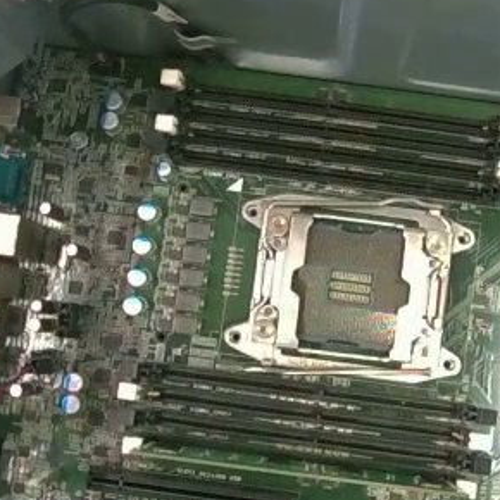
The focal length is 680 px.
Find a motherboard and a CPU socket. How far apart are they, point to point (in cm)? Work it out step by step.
Motherboard: at (290, 311), depth: about 29.3 cm
CPU socket: at (352, 276), depth: about 29.9 cm
Difference across the image: about 3.1 cm
Depth difference = 29.9 - 29.3 = 0.6 cm
Distance = sqrt(difference across the image^2 + depth difference^2) = sqrt(3.1^2 + 0.6^2) = 3.2 cm
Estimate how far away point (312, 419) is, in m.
0.30
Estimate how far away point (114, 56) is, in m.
0.31
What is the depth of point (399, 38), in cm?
26.3
